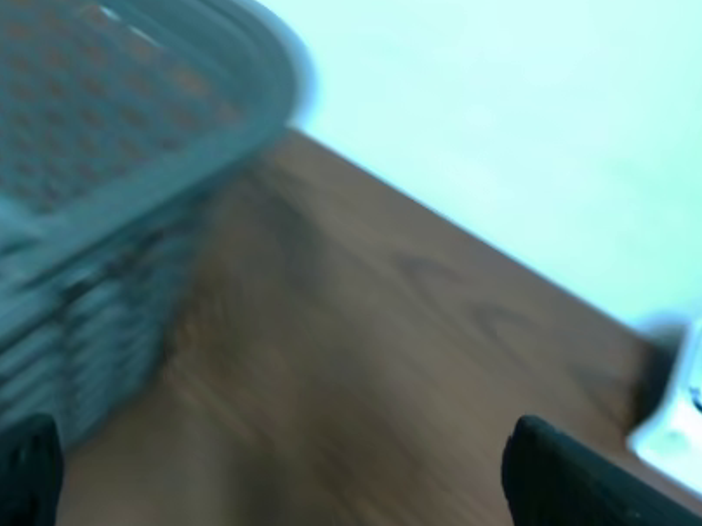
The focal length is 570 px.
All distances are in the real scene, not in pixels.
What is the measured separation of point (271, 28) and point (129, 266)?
0.124 m

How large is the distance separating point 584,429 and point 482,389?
9.9cm

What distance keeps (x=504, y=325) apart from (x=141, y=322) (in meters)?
0.399

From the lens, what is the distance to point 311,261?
553 mm

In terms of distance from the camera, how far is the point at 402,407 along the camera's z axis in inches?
19.08

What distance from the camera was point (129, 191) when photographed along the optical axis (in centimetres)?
16.1

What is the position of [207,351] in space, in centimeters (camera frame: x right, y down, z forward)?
(-11.8, 7.3, 45.3)

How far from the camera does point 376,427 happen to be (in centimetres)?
46.4

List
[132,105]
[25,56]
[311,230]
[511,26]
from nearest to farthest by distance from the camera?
[132,105] < [25,56] < [511,26] < [311,230]

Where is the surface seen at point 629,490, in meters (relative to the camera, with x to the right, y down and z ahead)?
(0.033, 0.027, 0.073)

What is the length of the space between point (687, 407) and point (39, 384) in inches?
19.49

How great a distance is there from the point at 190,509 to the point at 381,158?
16.84 inches

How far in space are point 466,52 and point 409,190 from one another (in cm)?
17.1

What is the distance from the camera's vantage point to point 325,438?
17.40 inches

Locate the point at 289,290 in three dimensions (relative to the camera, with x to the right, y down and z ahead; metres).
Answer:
(-0.059, 0.026, 0.522)

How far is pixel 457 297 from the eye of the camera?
23.13 inches

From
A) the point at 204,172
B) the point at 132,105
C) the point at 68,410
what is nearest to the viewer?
the point at 204,172

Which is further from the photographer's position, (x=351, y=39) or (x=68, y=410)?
(x=351, y=39)

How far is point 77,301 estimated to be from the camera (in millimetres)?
196

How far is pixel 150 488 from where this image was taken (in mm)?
373

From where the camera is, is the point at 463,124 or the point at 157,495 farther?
the point at 463,124

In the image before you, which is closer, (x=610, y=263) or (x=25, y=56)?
(x=25, y=56)

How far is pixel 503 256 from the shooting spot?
0.653m
